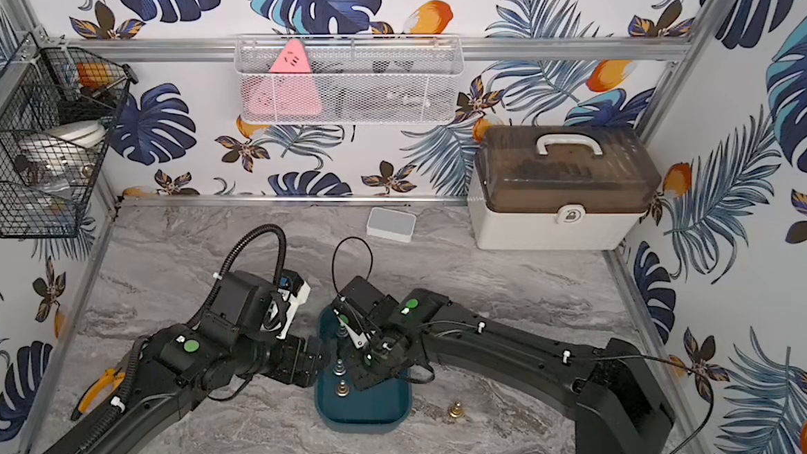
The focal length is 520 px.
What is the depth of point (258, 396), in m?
0.933
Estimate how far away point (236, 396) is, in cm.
68.5
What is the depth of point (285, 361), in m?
0.687
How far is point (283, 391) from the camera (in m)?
0.936
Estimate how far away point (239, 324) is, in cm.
60.3
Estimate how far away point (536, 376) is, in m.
0.512
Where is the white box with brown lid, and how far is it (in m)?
(522, 198), 1.043 m
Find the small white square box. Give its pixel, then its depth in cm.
(393, 224), 117.4 cm
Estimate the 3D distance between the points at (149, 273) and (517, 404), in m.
0.782
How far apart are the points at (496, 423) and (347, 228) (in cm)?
52.5
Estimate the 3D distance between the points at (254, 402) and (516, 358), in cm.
53.7
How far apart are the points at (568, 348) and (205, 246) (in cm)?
83.1
